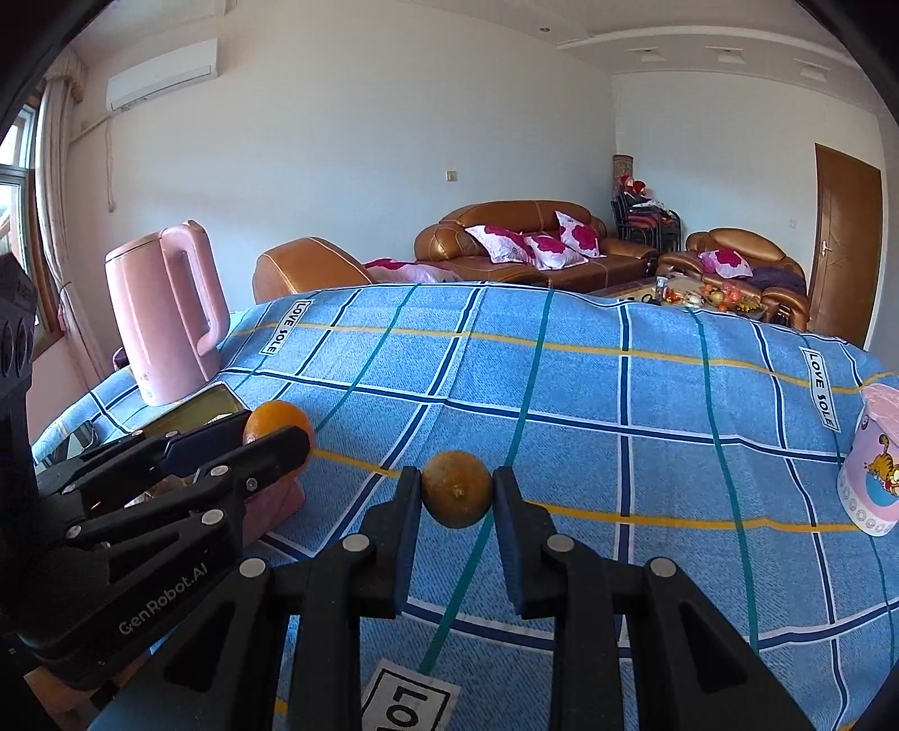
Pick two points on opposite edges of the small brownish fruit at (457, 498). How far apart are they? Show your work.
Physical size ≈ 2.7 cm
Edge pixels: (457, 450), (457, 528)
Apparent size = 528 - 450 = 78 px
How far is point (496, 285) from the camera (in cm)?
36.2
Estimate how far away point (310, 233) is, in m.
2.01
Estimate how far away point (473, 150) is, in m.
2.38
